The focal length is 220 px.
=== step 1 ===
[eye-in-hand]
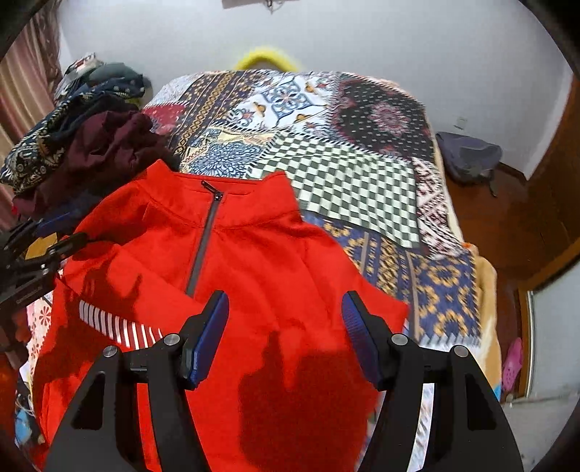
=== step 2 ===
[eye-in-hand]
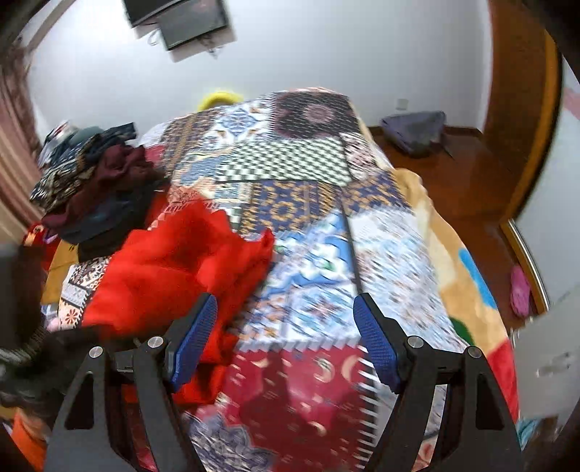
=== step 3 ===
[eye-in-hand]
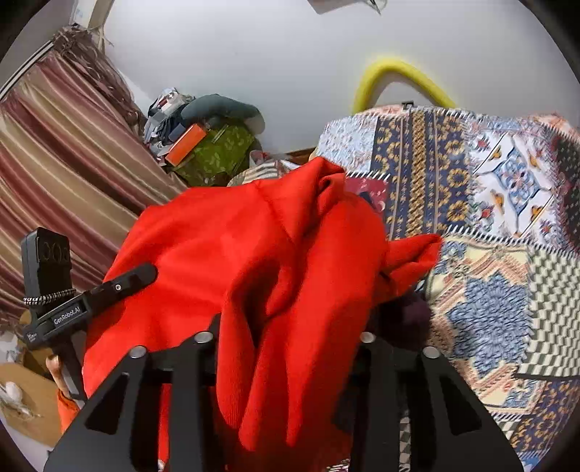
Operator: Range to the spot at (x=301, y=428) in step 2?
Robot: Estimated at 11.7 cm.
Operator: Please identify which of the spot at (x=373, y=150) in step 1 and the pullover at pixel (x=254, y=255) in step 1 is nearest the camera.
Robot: I'd say the pullover at pixel (x=254, y=255) in step 1.
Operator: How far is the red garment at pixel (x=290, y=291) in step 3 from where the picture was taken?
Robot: The camera is 8.4 cm from the red garment at pixel (x=290, y=291) in step 3.
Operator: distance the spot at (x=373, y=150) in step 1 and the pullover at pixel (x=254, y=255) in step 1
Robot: Somewhere around 31.3 cm.
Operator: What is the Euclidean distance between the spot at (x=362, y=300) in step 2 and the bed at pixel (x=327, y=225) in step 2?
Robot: About 19.8 cm, straight-line.
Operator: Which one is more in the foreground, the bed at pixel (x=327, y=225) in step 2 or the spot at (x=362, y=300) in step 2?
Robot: The spot at (x=362, y=300) in step 2 is closest.
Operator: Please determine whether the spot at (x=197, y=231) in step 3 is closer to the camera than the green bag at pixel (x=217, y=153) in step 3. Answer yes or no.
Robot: Yes.
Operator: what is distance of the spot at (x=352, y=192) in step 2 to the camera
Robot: Close to 32.4 cm.
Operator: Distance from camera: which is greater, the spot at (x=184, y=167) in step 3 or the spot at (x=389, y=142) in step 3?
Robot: Looks like the spot at (x=184, y=167) in step 3.
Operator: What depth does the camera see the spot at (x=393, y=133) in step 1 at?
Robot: Looks like 40.4 cm.
